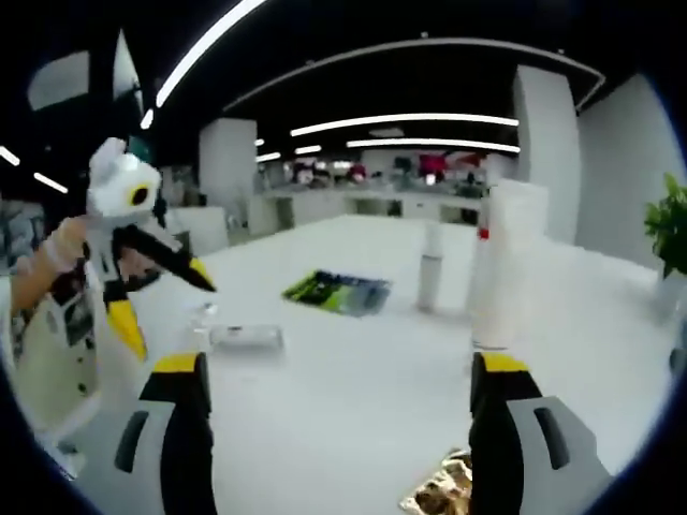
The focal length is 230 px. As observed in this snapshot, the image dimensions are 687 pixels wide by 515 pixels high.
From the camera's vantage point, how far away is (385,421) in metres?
0.150

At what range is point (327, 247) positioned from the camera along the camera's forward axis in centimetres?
61.3

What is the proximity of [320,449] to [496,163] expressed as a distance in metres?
5.191

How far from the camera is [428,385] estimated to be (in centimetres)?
18.2

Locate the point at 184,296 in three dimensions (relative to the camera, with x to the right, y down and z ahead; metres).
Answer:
(-0.292, 0.076, 0.346)

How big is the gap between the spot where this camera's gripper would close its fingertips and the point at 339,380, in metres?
0.097

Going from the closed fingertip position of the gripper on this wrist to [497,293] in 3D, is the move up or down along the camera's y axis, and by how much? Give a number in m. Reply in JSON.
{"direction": "up", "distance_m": 0.024}

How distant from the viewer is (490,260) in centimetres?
16.1

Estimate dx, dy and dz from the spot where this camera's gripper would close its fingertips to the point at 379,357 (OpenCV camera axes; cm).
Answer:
(3.0, 5.5, 9.9)

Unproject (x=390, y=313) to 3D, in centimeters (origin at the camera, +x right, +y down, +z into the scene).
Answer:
(6.9, 8.2, 30.9)

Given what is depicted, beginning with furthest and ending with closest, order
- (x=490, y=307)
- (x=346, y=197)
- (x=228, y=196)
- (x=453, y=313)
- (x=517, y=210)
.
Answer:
(x=228, y=196) > (x=346, y=197) > (x=453, y=313) > (x=490, y=307) > (x=517, y=210)

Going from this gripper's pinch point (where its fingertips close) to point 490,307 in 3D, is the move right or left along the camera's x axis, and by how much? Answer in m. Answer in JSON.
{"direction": "right", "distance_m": 0.118}

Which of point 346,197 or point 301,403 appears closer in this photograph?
point 301,403

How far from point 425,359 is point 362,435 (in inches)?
4.39

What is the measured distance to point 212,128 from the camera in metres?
3.438

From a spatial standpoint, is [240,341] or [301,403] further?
[240,341]

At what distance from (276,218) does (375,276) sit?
3.439 m

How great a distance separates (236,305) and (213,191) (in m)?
4.240

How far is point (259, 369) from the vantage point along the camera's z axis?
0.207 metres

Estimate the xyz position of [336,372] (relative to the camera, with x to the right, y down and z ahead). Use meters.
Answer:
(-0.005, 0.118, 0.208)

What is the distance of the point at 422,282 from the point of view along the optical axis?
0.983ft

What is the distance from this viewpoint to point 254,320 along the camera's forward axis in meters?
0.296

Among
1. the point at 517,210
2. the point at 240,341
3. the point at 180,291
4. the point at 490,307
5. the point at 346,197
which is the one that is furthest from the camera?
the point at 346,197

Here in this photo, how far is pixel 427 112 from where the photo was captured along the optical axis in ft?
11.731

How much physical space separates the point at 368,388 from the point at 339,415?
4.1cm

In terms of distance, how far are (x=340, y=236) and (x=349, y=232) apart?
0.061 m

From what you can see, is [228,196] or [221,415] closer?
[221,415]
